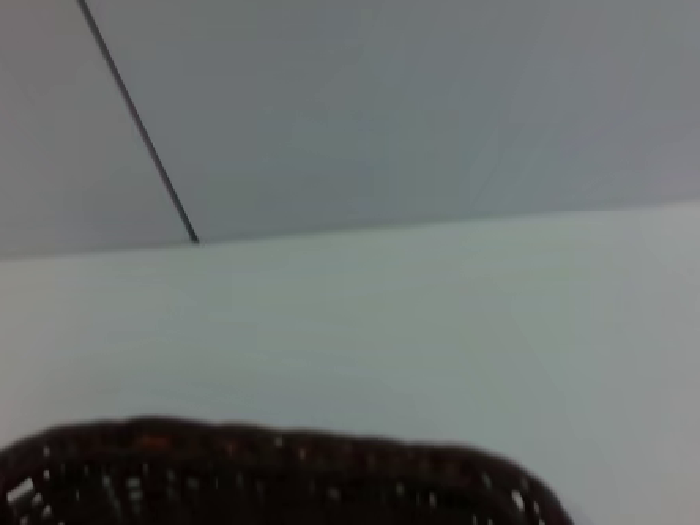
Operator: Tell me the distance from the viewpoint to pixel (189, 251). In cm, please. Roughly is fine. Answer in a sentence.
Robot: The distance from the camera to pixel (189, 251) is 53 cm.
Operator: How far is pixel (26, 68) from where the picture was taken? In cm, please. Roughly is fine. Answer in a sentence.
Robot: The picture puts pixel (26, 68) at a depth of 44 cm.
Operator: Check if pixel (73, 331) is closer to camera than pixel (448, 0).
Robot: no
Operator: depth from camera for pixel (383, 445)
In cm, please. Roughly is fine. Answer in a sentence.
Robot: The z-distance from the camera to pixel (383, 445) is 31 cm.
